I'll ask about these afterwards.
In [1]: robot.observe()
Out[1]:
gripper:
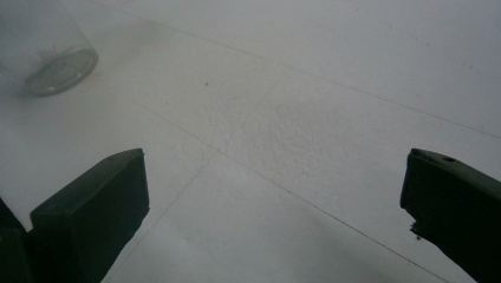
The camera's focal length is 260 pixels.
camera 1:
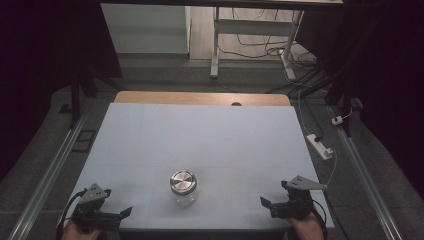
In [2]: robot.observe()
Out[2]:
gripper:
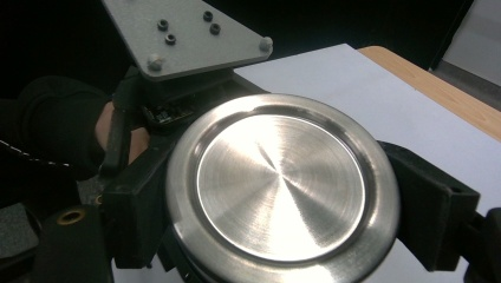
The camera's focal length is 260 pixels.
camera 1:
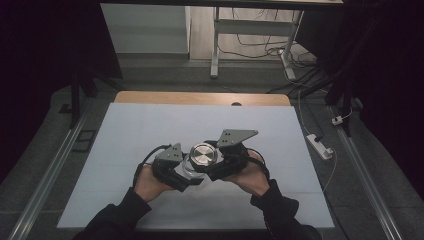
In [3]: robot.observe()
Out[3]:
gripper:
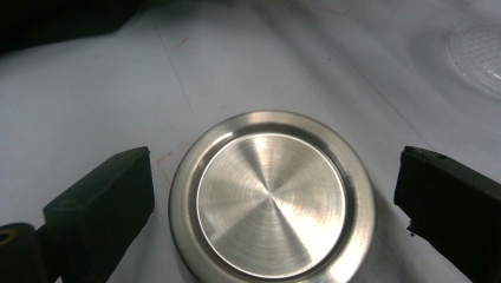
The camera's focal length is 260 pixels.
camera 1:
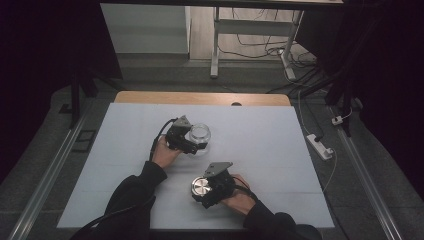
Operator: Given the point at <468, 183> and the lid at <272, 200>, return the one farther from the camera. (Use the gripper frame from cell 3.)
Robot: The lid at <272, 200>, by depth.
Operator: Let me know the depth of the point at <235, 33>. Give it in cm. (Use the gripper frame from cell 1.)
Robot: About 25 centimeters from the camera.
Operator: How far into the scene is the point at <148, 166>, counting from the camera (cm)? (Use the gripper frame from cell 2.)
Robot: Its depth is about 7 centimeters.
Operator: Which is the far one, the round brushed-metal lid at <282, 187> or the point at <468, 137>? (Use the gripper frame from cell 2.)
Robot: The point at <468, 137> is further away.
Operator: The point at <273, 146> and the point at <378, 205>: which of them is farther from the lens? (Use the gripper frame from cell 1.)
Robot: My answer is the point at <273, 146>.
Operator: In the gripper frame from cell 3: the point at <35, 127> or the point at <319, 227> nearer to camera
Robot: I'd say the point at <319, 227>.
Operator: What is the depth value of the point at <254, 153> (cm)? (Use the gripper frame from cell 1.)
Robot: Somewhere near 17 centimeters.
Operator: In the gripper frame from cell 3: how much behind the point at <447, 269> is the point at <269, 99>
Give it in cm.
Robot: The point at <269, 99> sits 4 centimeters further back.
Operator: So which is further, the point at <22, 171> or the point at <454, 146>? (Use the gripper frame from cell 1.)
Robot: It would be the point at <22, 171>.
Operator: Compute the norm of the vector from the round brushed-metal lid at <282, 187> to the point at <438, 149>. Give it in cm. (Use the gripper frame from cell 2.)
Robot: Approximately 37 centimeters.
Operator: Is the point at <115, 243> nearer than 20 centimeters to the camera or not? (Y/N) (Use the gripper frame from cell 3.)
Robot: Y
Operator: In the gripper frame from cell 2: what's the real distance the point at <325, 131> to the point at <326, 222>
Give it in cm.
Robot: Estimated: 3 centimeters.
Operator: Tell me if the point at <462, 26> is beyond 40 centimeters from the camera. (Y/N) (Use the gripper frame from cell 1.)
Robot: N
